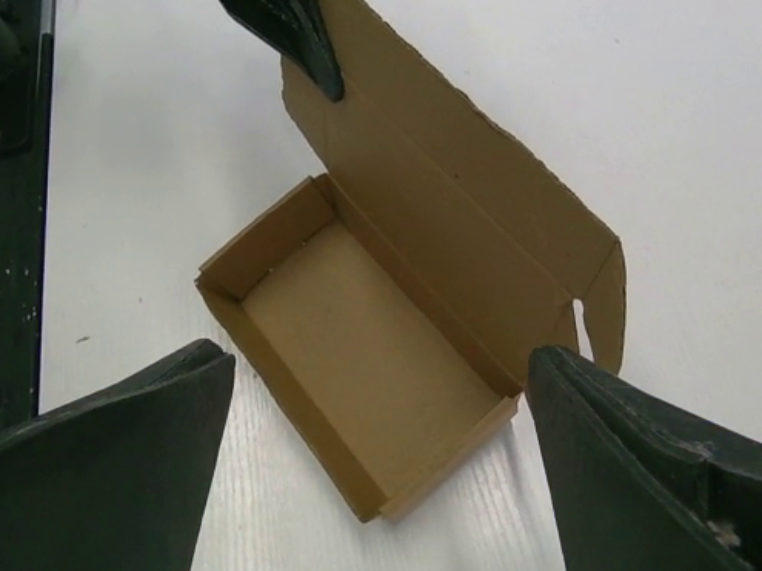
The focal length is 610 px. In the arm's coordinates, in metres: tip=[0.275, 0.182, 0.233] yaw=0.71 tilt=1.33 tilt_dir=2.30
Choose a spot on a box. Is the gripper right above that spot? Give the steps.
Box: at (362, 323)
Where the gripper would land: (420, 495)
Error right in the image ≈ -0.037 m
Error up in the image ≈ 0.107 m
Image right, in the arm's axes = (cos(yaw), sin(yaw)) = (cos(0.71), sin(0.71)) = (0.758, 0.652)
Image up, in the arm's axes = (-sin(yaw), cos(yaw)) = (-0.652, 0.758)
Move = error right * image right + error up * image up = -0.037 * (0.758, 0.652) + 0.107 * (-0.652, 0.758) = (-0.098, 0.057) m
Goal = tip + move = (0.275, 0.182) + (-0.098, 0.057) = (0.177, 0.239) m
Distance to move = sqrt((-0.098)^2 + 0.057^2) = 0.113 m
Lined up (within 0.02 m)? 0.113 >= 0.02, so no
